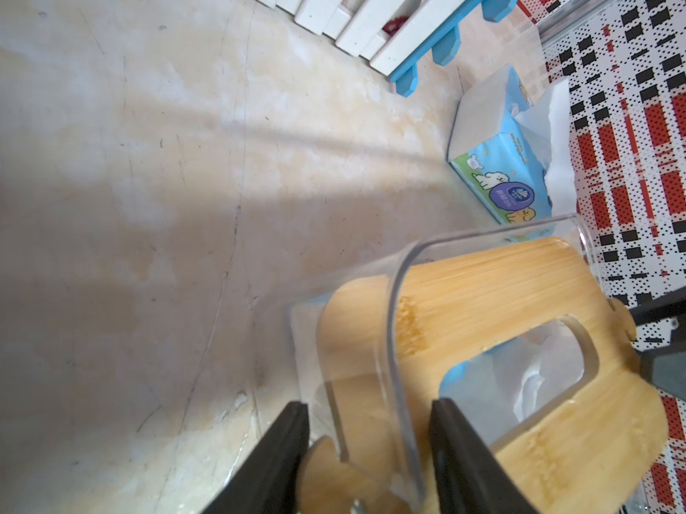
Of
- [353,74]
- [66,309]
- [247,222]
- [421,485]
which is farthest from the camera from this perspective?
[353,74]

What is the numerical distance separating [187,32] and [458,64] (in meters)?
0.289

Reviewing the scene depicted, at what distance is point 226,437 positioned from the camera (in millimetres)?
136

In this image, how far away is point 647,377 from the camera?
0.136m

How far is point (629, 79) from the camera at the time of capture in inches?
19.03

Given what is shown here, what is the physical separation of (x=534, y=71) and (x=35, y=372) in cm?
68.3

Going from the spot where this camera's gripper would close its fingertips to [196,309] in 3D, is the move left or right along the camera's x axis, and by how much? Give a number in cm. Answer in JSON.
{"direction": "left", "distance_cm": 7.4}

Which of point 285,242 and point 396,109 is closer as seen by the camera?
point 285,242

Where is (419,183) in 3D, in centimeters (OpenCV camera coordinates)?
(6.7, -6.0, 24.5)

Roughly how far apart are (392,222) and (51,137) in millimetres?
181

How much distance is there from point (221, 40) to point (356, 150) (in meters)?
0.097

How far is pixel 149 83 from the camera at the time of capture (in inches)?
5.55

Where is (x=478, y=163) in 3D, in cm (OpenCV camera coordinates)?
(12.6, -8.1, 25.7)

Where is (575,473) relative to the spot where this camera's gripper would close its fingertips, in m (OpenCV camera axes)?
(0.083, 0.030, 0.011)

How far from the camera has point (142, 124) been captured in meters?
0.137

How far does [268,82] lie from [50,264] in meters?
0.133

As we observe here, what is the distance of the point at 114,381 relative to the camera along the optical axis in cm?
11.9

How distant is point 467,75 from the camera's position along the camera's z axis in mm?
332

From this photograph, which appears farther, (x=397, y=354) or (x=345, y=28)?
(x=345, y=28)

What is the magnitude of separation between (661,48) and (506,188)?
1.673 ft

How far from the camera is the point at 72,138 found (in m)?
0.123

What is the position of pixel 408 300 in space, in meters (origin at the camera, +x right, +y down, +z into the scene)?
(0.023, 0.014, 0.098)

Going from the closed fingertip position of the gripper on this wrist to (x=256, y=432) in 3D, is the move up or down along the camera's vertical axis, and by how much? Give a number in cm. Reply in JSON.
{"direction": "down", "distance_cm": 2.9}

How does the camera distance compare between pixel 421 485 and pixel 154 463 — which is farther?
pixel 154 463

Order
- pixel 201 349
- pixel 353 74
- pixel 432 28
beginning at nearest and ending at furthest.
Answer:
pixel 201 349 < pixel 432 28 < pixel 353 74

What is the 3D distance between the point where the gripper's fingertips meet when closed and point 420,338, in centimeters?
3.0

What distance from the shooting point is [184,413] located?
0.424ft
